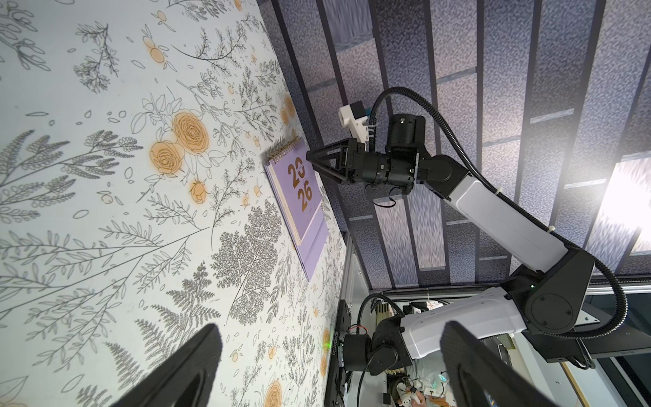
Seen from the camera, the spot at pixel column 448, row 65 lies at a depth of 451 millimetres.
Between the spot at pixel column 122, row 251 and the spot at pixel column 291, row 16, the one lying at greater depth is the spot at pixel column 291, row 16.
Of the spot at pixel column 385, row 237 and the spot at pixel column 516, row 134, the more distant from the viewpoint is the spot at pixel column 385, row 237.
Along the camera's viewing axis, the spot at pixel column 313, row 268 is 438 millimetres out.
